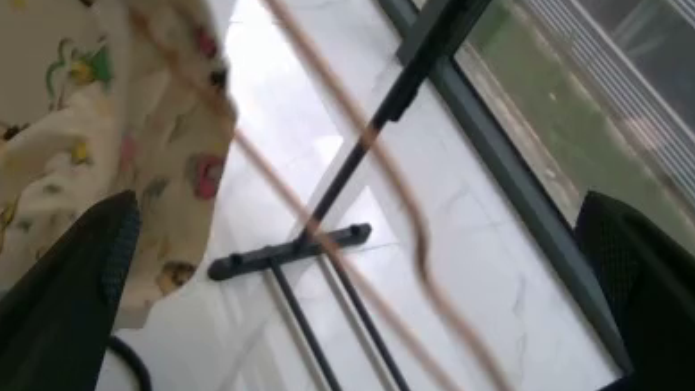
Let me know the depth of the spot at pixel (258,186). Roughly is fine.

around 139 cm

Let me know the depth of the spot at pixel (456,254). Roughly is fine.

around 152 cm

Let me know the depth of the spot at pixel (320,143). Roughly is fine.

around 156 cm

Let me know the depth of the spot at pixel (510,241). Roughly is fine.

around 162 cm

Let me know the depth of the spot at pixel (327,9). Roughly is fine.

around 196 cm

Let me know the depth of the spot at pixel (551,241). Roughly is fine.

around 162 cm

